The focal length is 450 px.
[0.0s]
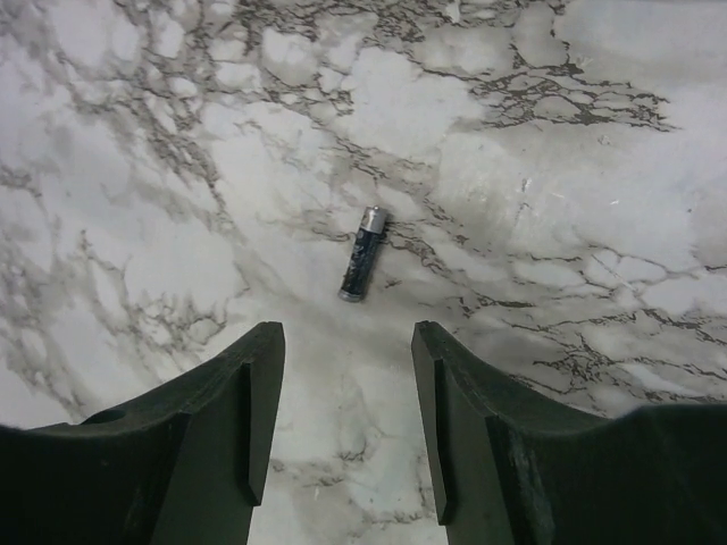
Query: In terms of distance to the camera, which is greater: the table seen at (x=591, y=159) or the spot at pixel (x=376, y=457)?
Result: the spot at pixel (x=376, y=457)
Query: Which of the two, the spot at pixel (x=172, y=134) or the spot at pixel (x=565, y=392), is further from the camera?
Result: the spot at pixel (x=172, y=134)
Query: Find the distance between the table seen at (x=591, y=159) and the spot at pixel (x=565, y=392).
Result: roughly 8.4 cm
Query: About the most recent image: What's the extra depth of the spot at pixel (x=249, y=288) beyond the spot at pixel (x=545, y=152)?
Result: roughly 7.3 cm
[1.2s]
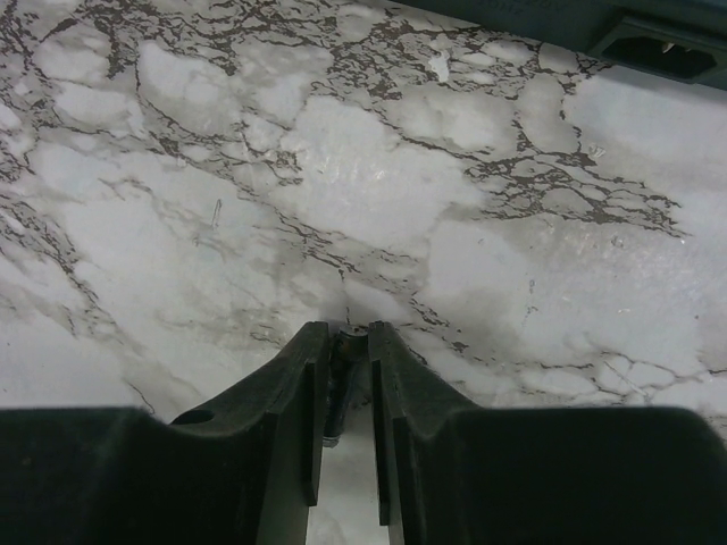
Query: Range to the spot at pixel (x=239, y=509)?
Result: roughly 6.0 cm
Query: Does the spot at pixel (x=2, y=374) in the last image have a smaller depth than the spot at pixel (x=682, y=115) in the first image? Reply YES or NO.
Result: NO
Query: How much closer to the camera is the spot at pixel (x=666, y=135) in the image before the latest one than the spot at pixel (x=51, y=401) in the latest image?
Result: 2.8 cm
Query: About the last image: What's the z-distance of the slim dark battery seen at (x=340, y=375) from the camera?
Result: roughly 15.3 cm
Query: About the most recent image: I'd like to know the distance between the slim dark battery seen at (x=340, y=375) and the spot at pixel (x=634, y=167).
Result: roughly 11.5 cm
